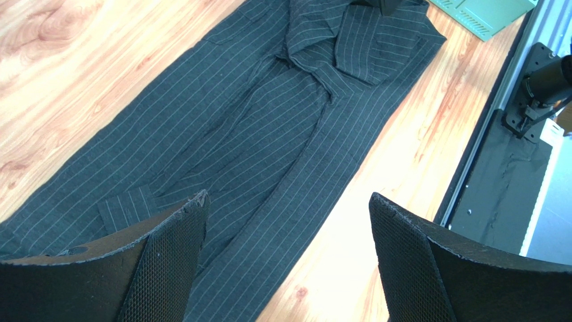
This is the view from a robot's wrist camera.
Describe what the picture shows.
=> Two dark gripper fingers reach in over a dark pinstriped garment or cloth spread on a light wooden surface, with part of a pale green object and some dark hardware at the right.
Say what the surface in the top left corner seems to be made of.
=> It seems to be made of light wood with a visible grain and small knots.
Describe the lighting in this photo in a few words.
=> Bright and fairly even.
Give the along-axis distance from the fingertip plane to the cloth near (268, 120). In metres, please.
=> 0.202
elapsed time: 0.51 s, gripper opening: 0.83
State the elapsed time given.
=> 0.51 s
